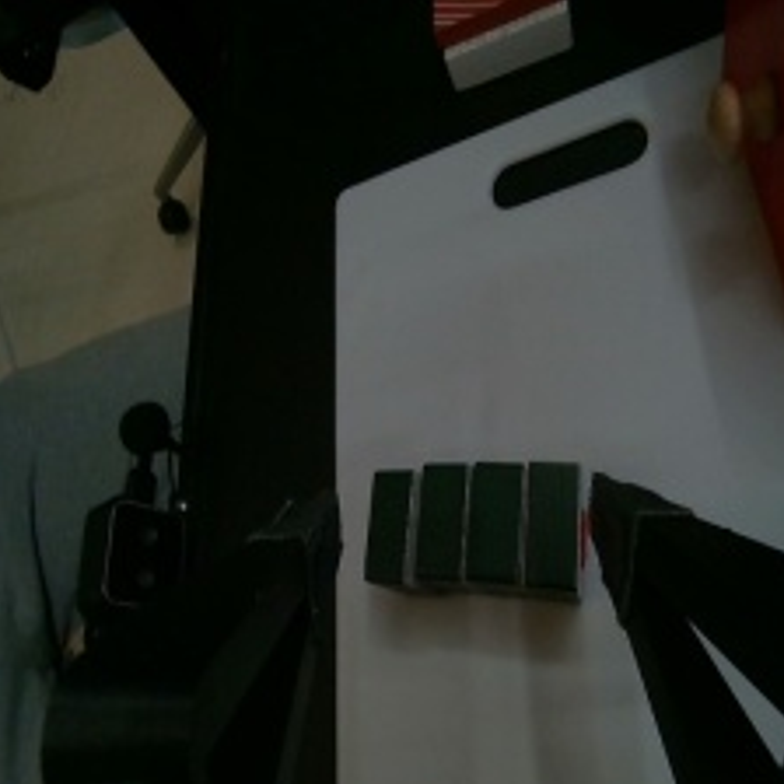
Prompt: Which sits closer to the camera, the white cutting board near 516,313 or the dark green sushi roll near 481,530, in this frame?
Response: The dark green sushi roll.

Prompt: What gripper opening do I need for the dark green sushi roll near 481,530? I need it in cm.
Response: 1.9 cm.

